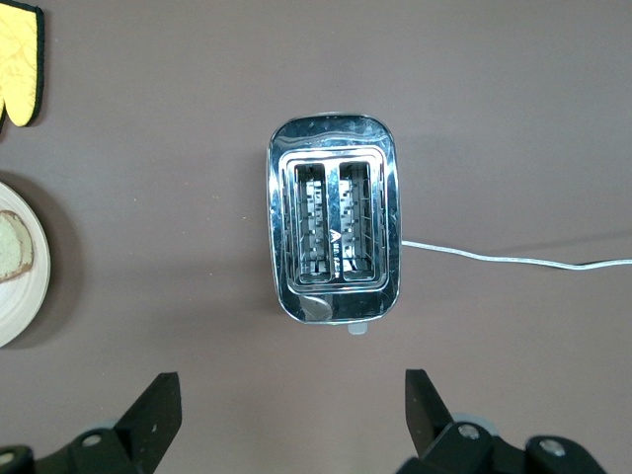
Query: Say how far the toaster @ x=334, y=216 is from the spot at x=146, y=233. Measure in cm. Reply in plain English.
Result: The real-world distance between the toaster @ x=334, y=216 and the spot at x=146, y=233 is approximately 35 cm.
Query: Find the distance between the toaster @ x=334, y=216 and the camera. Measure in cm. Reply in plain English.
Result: Looking through the camera, the toaster @ x=334, y=216 is about 45 cm away.
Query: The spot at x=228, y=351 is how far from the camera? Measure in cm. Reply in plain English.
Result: The depth of the spot at x=228, y=351 is 65 cm.
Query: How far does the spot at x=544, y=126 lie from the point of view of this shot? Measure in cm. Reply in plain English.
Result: The spot at x=544, y=126 lies at roughly 61 cm from the camera.
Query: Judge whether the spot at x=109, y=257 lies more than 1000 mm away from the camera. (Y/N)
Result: N.
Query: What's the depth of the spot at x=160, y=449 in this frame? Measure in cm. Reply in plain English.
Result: The z-distance from the camera to the spot at x=160, y=449 is 13 cm.
